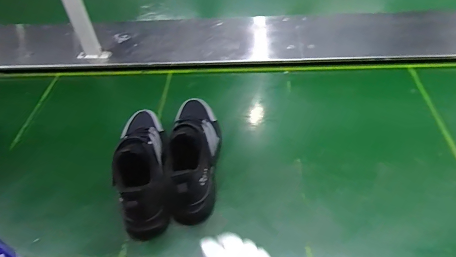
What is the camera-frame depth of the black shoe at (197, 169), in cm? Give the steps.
Edges: (198, 98), (186, 225)
True size parallel to the image plane ~ 25.4 cm
Apparent size = sqrt((198 - 186)**2 + (225 - 98)**2) = 128 px
Focal length ~ 320 px
Distance from the camera = focal length * true size / apparent size = 320 * 25.4 / 128 = 63.5 cm
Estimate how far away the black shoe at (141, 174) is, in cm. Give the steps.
Edges: (137, 111), (144, 240)
True size parallel to the image plane ~ 25.1 cm
Apparent size = sqrt((144 - 137)**2 + (240 - 111)**2) = 129 px
Distance from the camera = focal length * true size / apparent size = 320 * 25.1 / 129 = 62.3 cm
